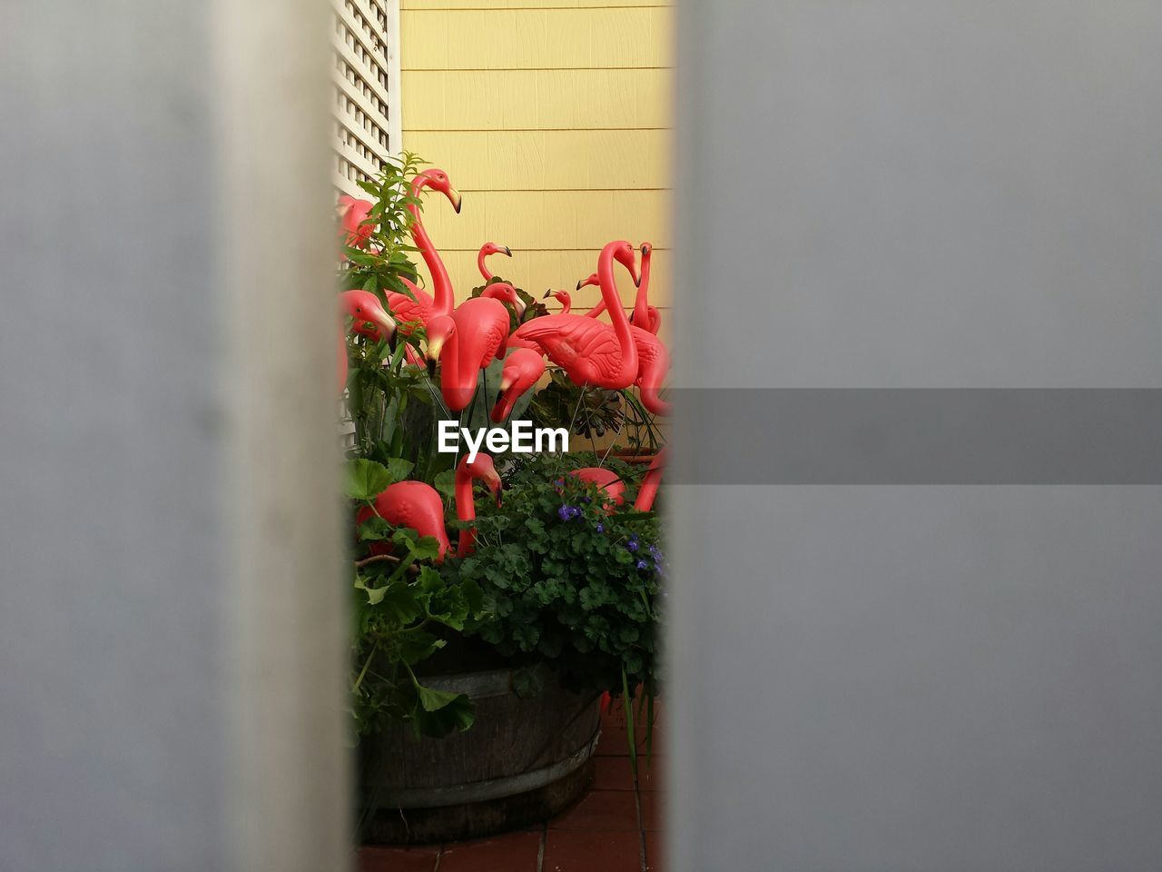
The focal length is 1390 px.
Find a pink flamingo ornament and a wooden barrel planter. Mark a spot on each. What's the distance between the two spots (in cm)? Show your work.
Pink flamingo ornament: at (646, 341), depth ≈ 376.1 cm
Wooden barrel planter: at (481, 764), depth ≈ 294.5 cm
Difference in the image plane ≈ 102.7 cm
Depth difference = 376.1 − 294.5 = 81.6 cm
Straight-line distance = √(difference in the image plane² + depth difference²) = √(102.7² + 81.6²) = 131.2 cm
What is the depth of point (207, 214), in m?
1.446
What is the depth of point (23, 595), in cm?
146.4
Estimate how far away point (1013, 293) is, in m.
1.465
